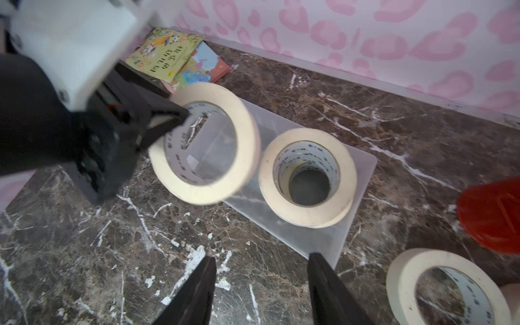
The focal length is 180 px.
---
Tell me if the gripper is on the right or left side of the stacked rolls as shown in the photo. left
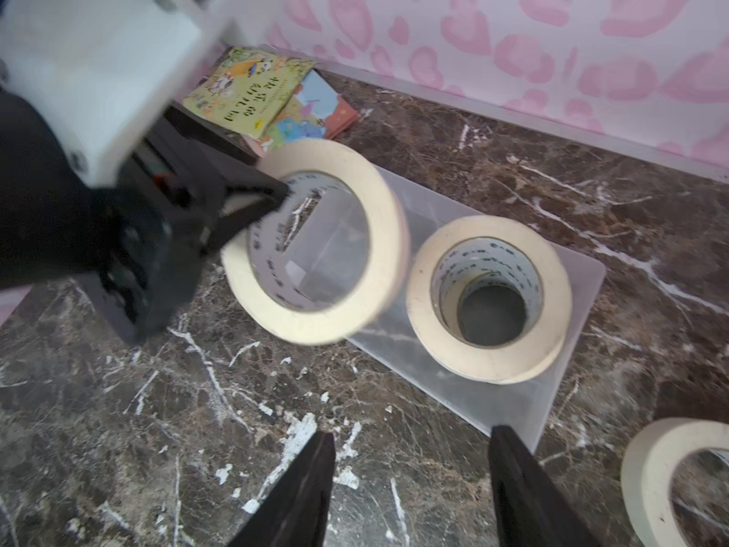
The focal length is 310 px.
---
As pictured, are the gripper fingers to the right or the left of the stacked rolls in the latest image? left
